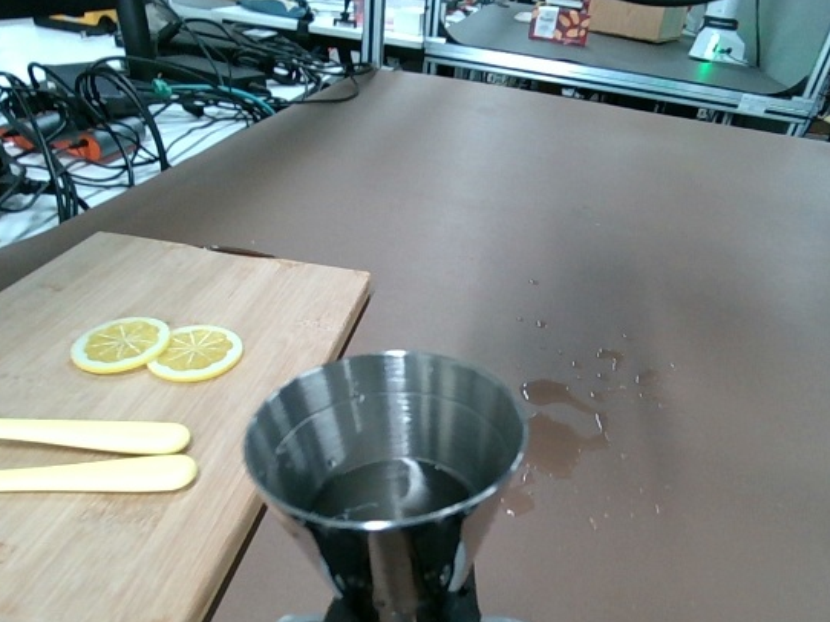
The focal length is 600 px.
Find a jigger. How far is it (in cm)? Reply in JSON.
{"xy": [383, 457], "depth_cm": 13.1}
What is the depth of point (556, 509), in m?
0.337
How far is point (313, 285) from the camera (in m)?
0.473
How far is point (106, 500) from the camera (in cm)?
28.1
